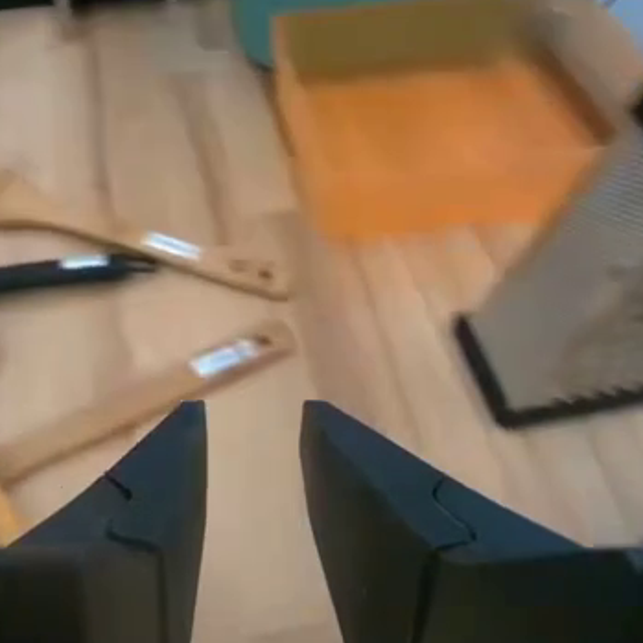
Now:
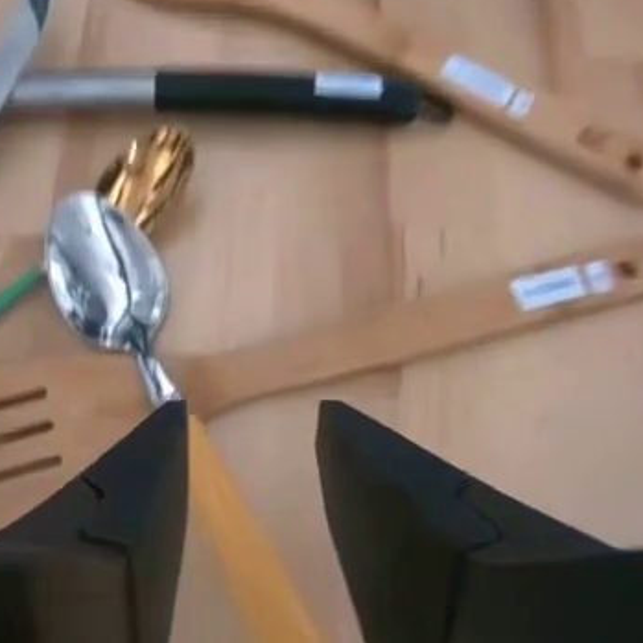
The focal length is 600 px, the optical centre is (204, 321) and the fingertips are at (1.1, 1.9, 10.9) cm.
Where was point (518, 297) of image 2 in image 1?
[196, 369]
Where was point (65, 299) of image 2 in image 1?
out of view
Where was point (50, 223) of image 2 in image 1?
out of view
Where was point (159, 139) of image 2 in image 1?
out of view
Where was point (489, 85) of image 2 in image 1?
[174, 245]
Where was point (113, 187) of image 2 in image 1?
out of view
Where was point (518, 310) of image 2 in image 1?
[198, 377]
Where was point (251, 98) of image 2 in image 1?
[22, 282]
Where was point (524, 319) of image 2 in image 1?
[204, 382]
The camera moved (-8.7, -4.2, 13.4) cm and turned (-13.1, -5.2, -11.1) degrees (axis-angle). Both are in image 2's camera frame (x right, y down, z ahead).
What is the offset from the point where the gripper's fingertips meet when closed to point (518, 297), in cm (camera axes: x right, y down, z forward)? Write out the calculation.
Same point in image 1: (196, 369)
Lens distortion: small
Corrected for the turn = (196, 369) rotated by (13.1, 5.2, 11.1) degrees = (255, 235)
Disparity in x = 255 − 518 = -263 px
Pixels from centre = 255 − 204 = 51 px
Depth = (focal length × move right − pixels from centre × move ahead) ÷ disparity = (600 × (-8.7) − 51 × 13.4) ÷ (-263) = (-5220 − 683.4) ÷ (-263) = -5903.4 ÷ (-263) = 22.4 cm
Right of the camera = (x − centre x) × depth ÷ focal length = (518 − 204) × 22.4 ÷ 600 = 11.7 cm
Down from the camera = (y − centre y) × depth ÷ focal length = (297 − 321) × 22.4 ÷ 600 = -0.9 cm
Offset = (right, down, depth) − fingertips = (11.7, -0.9, 22.4) − (1.1, 1.9, 10.9) = (10.6, -2.8, 11.5) cm
Would the fingertips close on that exact spot? no
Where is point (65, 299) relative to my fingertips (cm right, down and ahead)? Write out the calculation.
Same point in image 1: out of view, so can't triangulate
Estimated depth ≈ 22.0 cm
Right of the camera = (x − centre x) × depth ÷ focal length = (65 − 204) × 22.0 ÷ 600 = -5.1 cm
Down from the camera = (y − centre y) × depth ÷ focal length = (299 − 321) × 22.0 ÷ 600 = -0.8 cm
Offset = (right, down, depth) − fingertips = (-5.1, -0.8, 22.0) − (1.1, 1.9, 10.9) = (-6.2, -2.7, 11.1) cm
Would the fingertips close on that exact spot? no
